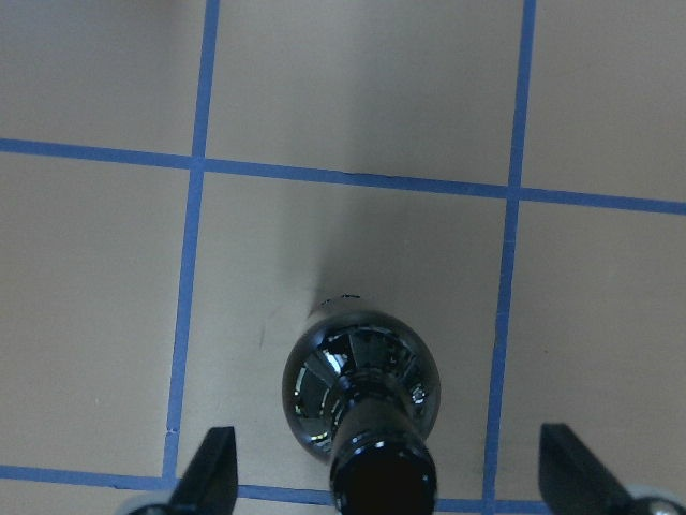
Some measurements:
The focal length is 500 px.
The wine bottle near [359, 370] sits 4.5 cm from the gripper's fingertips.
